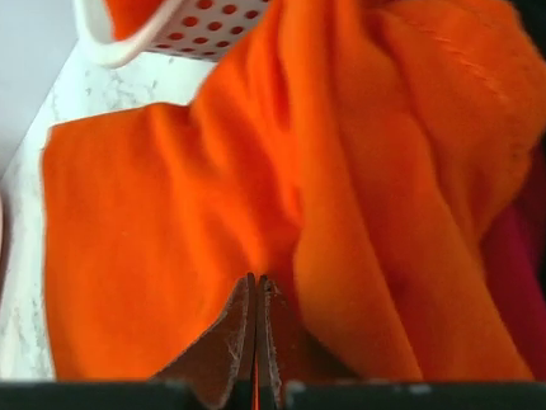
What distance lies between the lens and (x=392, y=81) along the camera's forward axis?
0.11 meters

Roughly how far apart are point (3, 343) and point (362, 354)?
66.8cm

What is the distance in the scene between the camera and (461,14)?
114 millimetres

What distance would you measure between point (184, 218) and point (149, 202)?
0.075 feet

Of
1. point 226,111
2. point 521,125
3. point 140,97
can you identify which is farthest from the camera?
point 140,97

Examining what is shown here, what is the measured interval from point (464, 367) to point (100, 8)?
0.851 feet

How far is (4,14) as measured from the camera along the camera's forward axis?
19.99 inches

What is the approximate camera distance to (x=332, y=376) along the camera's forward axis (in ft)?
0.26

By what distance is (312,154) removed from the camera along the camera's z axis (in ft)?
0.37

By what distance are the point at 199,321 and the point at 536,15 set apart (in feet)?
0.43

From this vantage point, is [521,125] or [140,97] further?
[140,97]

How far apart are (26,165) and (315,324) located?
65.1 centimetres

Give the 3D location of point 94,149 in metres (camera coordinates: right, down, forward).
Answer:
(-0.075, -0.023, 0.209)

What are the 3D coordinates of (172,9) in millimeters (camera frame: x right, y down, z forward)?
(-39, -75, 192)

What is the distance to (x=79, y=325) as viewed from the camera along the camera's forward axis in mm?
195

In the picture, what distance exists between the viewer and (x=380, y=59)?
11.5 cm

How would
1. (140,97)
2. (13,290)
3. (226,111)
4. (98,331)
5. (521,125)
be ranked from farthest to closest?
(13,290)
(140,97)
(98,331)
(226,111)
(521,125)

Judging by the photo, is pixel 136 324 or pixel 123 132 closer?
pixel 136 324

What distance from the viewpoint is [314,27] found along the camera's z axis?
4.58 inches

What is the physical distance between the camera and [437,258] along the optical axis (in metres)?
0.10

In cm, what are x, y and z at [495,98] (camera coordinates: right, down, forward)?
(4.9, -2.3, 11.0)

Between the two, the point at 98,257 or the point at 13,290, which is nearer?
the point at 98,257

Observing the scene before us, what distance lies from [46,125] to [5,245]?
19.9cm
